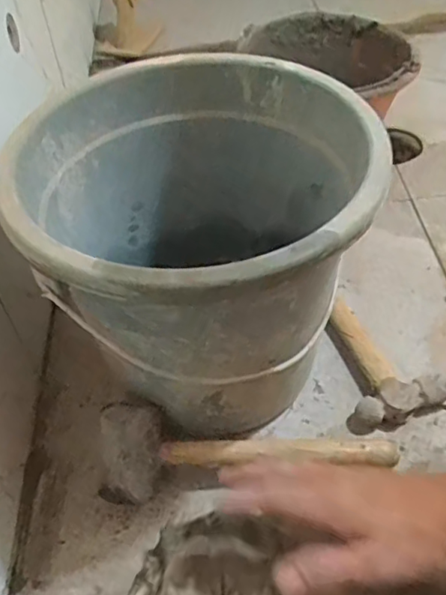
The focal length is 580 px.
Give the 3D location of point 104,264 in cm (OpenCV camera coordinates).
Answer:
(-7.8, -2.1, 38.3)

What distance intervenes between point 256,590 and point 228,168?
16.19 inches

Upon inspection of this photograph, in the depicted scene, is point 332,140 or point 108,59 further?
point 108,59

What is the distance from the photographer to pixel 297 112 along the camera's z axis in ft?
1.837

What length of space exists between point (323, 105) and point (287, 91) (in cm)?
4.5

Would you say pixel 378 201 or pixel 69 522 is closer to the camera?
pixel 378 201

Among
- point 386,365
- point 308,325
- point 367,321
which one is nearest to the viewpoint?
point 308,325

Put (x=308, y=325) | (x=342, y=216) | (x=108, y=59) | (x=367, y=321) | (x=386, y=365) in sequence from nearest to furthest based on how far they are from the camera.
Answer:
(x=342, y=216), (x=308, y=325), (x=386, y=365), (x=367, y=321), (x=108, y=59)

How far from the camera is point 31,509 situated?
571mm

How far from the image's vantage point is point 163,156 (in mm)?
637

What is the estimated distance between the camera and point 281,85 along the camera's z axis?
0.561m

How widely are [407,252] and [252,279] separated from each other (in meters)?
0.462

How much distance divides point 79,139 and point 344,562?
43.6cm

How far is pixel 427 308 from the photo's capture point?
2.358 ft

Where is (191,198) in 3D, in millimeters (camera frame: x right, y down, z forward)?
(-36, -113, 663)

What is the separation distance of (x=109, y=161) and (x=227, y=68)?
0.502 ft

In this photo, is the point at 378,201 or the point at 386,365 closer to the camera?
the point at 378,201

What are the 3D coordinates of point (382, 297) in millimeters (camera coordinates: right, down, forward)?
(198, -1, 728)

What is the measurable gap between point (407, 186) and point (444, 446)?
0.427 meters

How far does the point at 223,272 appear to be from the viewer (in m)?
0.377

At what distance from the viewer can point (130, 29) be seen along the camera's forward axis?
1287 millimetres

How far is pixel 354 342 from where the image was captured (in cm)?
66.7

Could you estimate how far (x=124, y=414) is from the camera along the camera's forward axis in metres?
0.542
